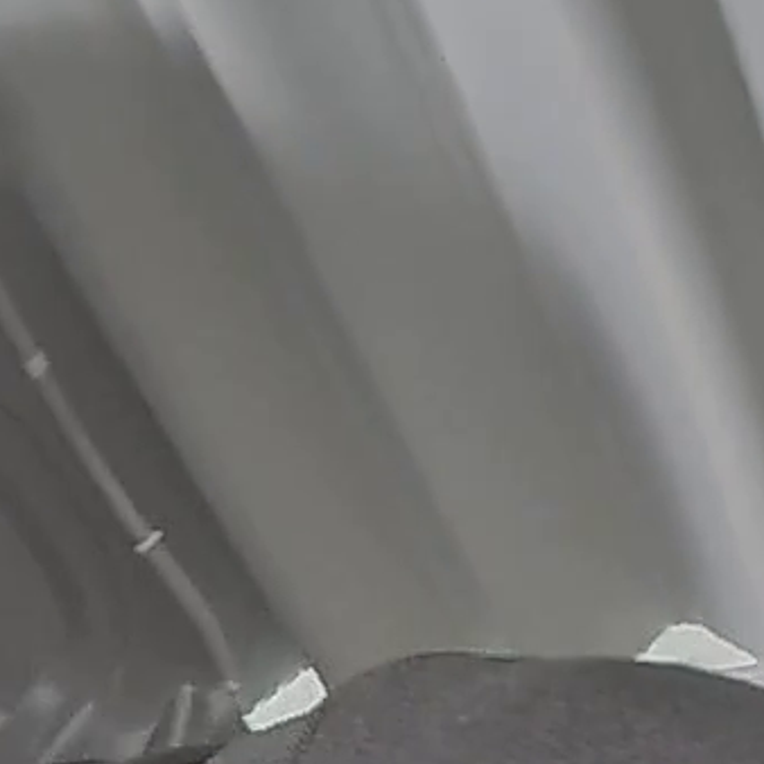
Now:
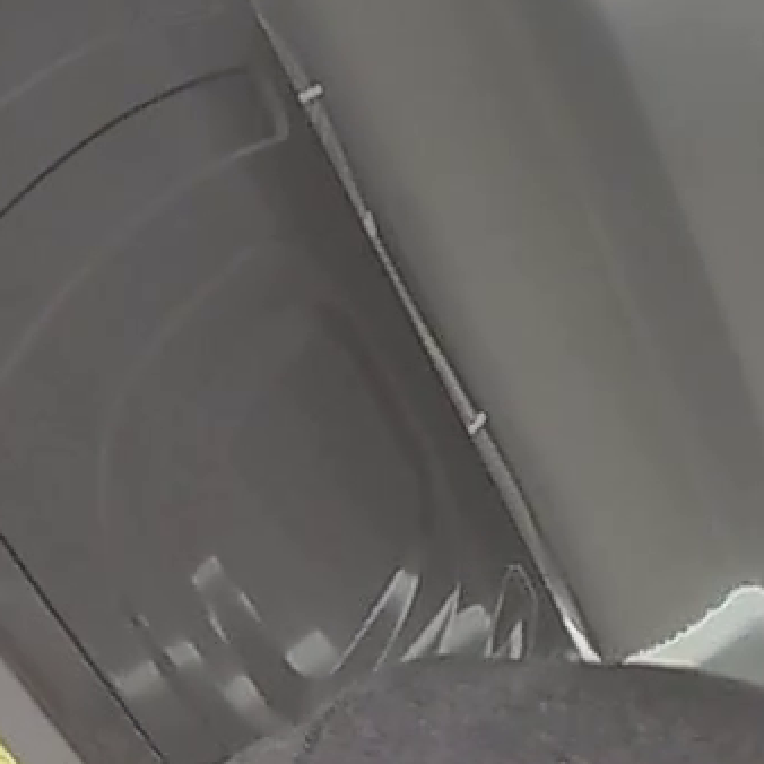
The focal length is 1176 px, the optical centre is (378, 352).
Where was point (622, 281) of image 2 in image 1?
[327, 396]
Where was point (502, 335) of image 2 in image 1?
[213, 447]
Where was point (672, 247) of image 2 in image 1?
[355, 372]
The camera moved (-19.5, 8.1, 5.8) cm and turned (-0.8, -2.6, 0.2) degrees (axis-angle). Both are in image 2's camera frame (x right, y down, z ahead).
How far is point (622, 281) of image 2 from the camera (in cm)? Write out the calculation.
In image 1: (327, 396)
Lens distortion: small
Without the rotation = (327, 396) rotated by (0.8, 2.6, -0.2) degrees = (381, 380)
Disparity in x = 381 − 622 = -241 px
Pixels from centre = 381 − 378 = 3 px
Depth = (focal length × move right − pixels from centre × move ahead) ÷ disparity = (1176 × (-19.5) − 3 × 5.8) ÷ (-241) = (-22932 − 17.4) ÷ (-241) = -22949.4 ÷ (-241) = 95.2 cm
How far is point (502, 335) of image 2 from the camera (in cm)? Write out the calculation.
In image 1: (213, 447)
Lens distortion: small
Without the rotation = (213, 447) rotated by (0.8, 2.6, -0.2) degrees = (268, 431)
Disparity in x = 268 − 502 = -234 px
Pixels from centre = 268 − 378 = -110 px
Depth = (focal length × move right − pixels from centre × move ahead) ÷ disparity = (1176 × (-19.5) − (-110) × 5.8) ÷ (-234) = (-22932 − (-638)) ÷ (-234) = -22294 ÷ (-234) = 95.3 cm
